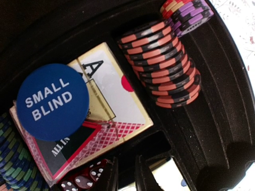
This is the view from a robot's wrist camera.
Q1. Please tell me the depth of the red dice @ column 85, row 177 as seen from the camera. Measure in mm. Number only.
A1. 90

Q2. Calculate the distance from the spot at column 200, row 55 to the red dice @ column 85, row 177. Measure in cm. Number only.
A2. 14.6

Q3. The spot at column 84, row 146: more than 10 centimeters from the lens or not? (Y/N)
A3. N.

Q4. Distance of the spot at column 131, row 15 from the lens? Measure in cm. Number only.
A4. 8.1

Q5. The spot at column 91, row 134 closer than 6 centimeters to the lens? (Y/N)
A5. N.

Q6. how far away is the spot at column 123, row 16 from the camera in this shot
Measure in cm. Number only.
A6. 7.8

